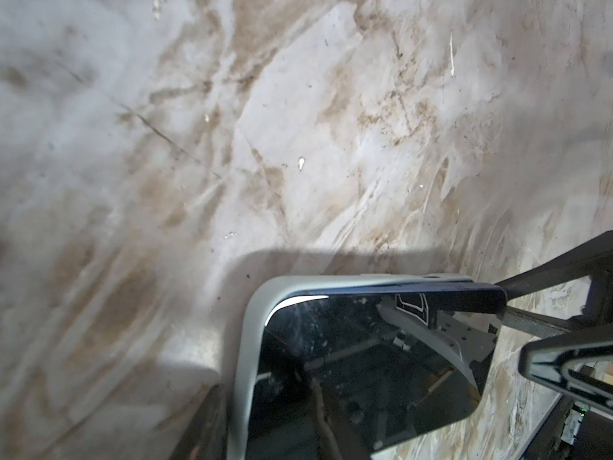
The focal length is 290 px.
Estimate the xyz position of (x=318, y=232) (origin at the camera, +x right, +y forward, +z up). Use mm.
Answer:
(4, 114, -1)

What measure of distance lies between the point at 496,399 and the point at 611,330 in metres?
0.15

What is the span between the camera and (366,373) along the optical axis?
0.11 metres

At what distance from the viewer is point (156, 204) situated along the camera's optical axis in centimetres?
7.6

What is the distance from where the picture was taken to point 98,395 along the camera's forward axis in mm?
70

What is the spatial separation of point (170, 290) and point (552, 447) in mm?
434

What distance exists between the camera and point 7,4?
5.4cm

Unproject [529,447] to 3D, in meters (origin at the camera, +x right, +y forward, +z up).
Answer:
(0.220, 0.311, -0.203)

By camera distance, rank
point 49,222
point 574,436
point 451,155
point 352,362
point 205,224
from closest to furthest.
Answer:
point 49,222, point 205,224, point 352,362, point 451,155, point 574,436

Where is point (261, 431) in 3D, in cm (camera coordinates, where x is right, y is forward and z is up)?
(-1.5, 8.9, -6.1)

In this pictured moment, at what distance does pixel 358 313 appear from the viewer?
0.341ft

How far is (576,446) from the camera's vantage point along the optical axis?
0.35 meters

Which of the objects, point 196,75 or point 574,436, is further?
point 574,436

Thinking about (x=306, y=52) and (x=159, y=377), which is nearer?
(x=159, y=377)

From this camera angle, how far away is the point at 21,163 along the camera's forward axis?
5.7 cm

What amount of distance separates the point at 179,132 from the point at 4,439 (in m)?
0.08

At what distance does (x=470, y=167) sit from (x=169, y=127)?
0.17 metres

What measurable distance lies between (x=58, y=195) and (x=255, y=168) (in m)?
0.05

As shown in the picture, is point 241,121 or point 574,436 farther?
point 574,436

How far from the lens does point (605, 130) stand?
358 mm

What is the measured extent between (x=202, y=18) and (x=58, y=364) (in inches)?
3.72

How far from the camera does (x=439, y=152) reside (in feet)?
0.53

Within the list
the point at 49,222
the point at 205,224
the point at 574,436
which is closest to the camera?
the point at 49,222
